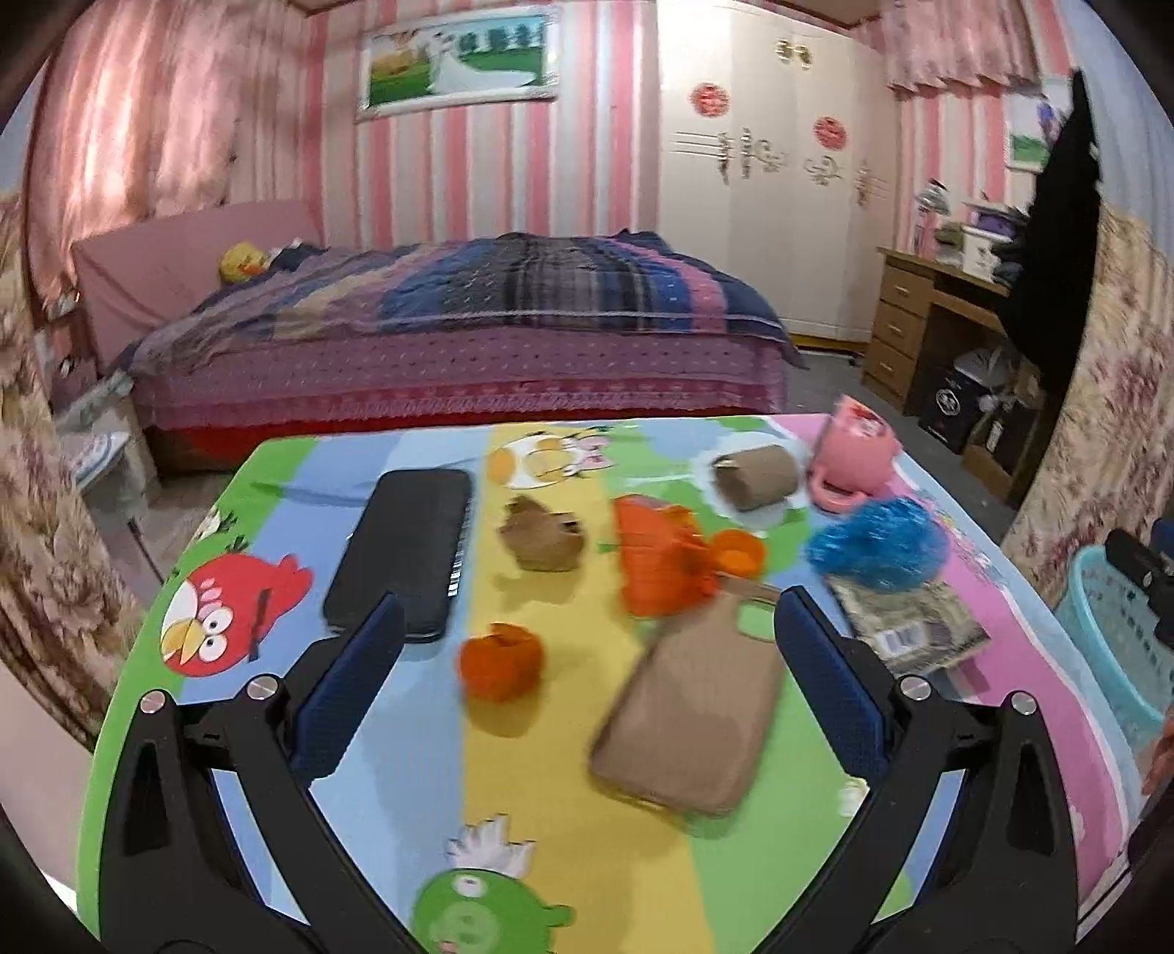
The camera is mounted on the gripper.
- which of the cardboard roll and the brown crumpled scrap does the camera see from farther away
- The cardboard roll is further.
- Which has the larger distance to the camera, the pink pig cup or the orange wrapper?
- The pink pig cup is further.
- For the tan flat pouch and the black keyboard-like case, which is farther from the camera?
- The black keyboard-like case sits farther back.
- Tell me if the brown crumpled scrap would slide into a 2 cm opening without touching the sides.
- No.
